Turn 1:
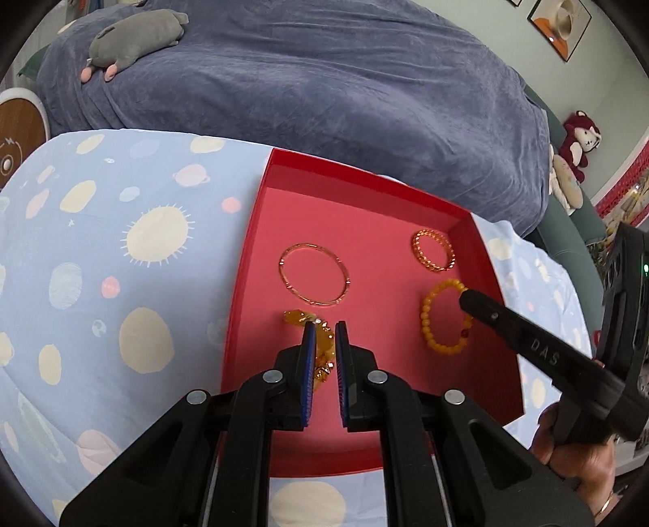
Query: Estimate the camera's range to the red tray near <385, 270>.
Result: 24cm
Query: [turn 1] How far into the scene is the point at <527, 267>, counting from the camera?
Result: 36cm
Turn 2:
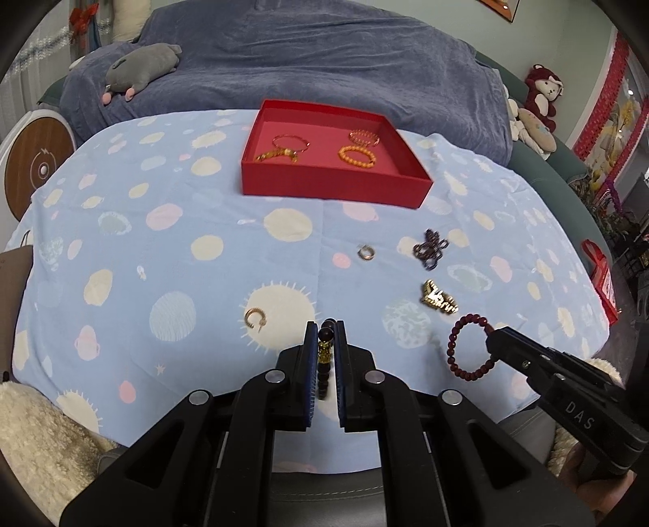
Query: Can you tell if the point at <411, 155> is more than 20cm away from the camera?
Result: Yes
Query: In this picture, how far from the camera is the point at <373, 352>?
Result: 20cm
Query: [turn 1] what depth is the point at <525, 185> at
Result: 81cm
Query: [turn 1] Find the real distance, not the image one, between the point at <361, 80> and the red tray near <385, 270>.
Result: 80cm
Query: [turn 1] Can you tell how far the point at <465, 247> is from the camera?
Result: 27cm
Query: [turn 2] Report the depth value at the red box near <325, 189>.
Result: 29cm
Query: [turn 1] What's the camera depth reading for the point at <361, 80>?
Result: 70cm
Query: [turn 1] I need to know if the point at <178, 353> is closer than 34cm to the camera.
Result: Yes
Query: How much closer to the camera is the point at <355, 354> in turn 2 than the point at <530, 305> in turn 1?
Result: 21cm
